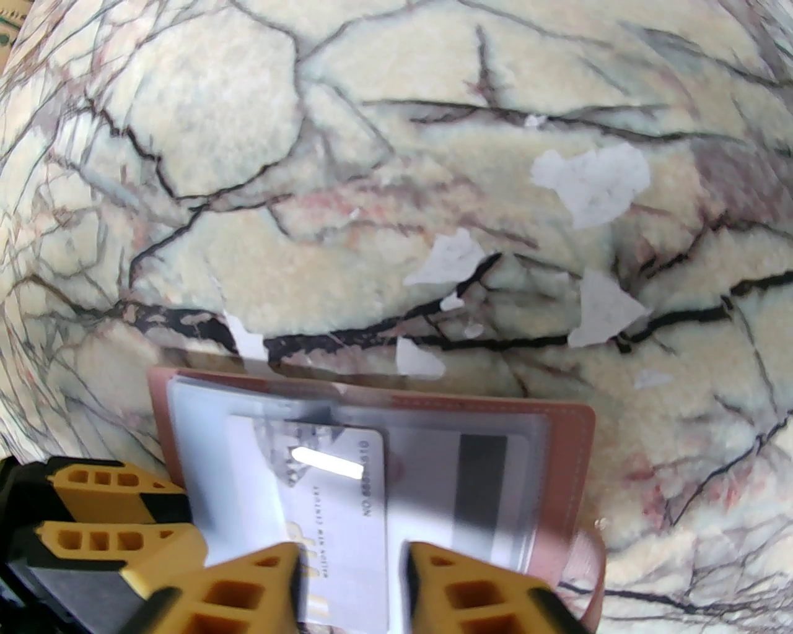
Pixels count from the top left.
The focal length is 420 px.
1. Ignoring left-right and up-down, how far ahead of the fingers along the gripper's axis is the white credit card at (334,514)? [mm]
That'd be 26mm.
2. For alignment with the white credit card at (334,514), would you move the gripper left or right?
I'd say left.
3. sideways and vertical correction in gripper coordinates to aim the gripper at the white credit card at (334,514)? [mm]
It's 10mm to the left and 29mm down.
